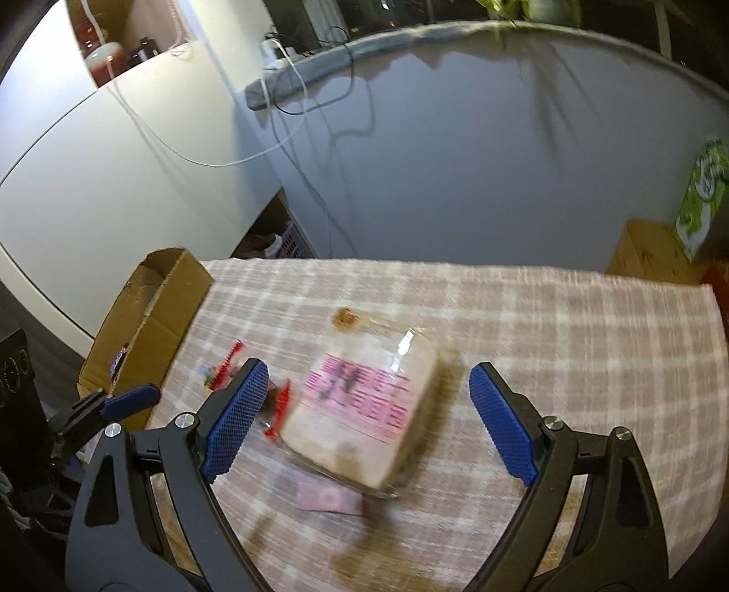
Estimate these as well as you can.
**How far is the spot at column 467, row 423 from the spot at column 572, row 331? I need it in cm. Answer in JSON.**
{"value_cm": 10.6}

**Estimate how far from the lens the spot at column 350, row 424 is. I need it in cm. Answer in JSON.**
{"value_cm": 15.3}

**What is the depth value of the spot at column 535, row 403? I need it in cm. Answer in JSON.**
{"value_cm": 15.1}

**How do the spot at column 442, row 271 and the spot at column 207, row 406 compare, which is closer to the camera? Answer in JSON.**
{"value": "spot at column 207, row 406"}

